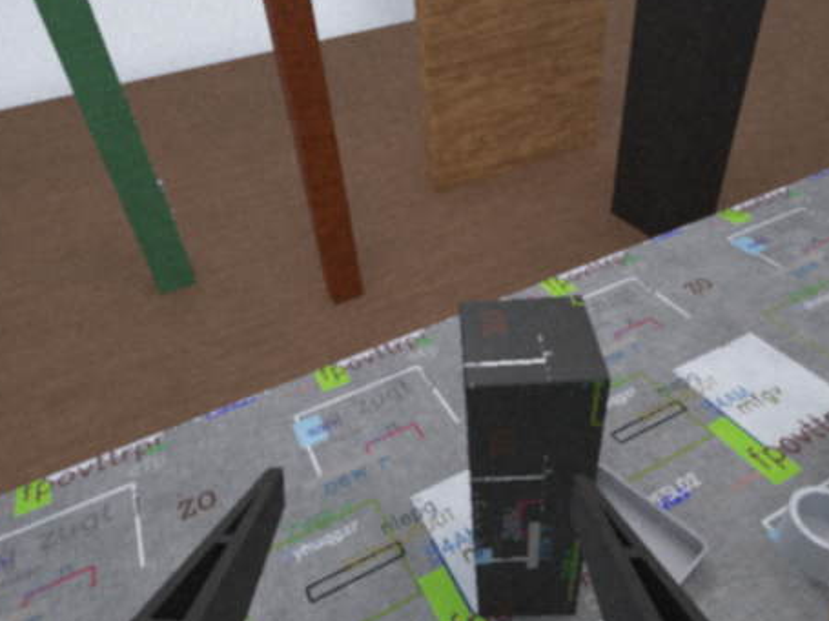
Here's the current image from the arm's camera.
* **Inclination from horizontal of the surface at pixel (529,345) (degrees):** 0 deg
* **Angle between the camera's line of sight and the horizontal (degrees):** 39 deg
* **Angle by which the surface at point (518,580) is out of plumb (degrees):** 0 deg
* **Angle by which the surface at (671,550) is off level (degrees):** 0 deg
